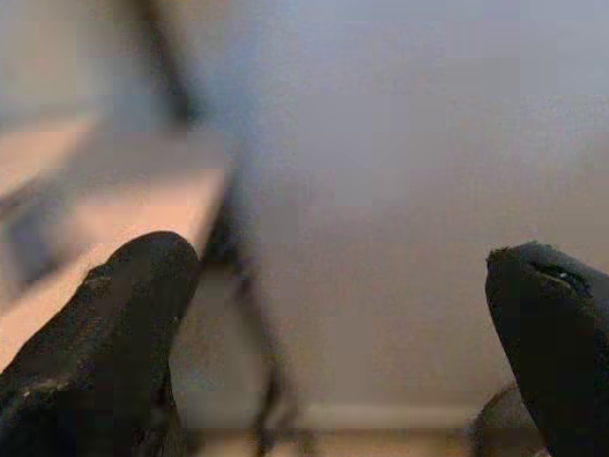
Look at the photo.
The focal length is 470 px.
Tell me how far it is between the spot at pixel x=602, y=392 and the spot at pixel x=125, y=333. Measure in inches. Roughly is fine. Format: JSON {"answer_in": 3}
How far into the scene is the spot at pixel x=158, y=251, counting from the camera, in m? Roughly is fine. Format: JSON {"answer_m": 0.09}
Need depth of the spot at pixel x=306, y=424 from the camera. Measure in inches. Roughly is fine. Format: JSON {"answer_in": 30}
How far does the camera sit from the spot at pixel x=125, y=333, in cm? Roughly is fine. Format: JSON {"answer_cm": 7}
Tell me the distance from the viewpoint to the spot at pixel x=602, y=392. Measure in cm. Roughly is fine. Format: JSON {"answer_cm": 7}
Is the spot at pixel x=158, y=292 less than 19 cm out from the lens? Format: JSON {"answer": true}
